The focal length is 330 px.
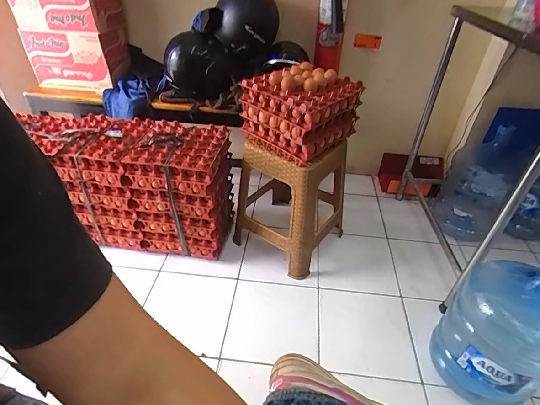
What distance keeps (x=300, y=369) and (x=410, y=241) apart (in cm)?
114.4

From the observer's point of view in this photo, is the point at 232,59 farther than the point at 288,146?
Yes

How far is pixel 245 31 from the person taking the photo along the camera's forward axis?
1.290 metres

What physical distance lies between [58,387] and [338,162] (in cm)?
99.7

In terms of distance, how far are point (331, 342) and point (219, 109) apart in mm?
1016

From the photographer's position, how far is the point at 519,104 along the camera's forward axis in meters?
1.247

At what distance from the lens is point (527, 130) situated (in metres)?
1.094

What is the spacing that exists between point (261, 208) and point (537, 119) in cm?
110.7

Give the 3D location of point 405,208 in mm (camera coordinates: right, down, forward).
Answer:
(680, 31, 1644)

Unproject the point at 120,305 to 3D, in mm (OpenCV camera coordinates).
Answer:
(-111, 76, 242)

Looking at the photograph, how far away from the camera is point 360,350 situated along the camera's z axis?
1.082 m

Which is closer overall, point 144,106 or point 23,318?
point 23,318

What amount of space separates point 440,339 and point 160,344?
975mm

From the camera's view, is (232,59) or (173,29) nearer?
(232,59)

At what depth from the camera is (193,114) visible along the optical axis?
1.442m

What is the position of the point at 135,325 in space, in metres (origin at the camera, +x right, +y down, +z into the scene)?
(-0.102, 0.093, 0.248)

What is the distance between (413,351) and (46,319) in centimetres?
109.7

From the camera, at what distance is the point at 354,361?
1.057 m

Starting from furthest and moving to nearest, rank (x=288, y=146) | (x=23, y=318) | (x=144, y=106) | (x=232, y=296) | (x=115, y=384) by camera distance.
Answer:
(x=144, y=106) > (x=232, y=296) > (x=288, y=146) > (x=115, y=384) > (x=23, y=318)

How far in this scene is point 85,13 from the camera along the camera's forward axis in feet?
4.366

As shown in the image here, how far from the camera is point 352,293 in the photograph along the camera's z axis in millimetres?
1226

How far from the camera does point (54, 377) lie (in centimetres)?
21.9

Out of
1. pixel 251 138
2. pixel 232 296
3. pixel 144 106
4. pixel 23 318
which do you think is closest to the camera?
pixel 23 318
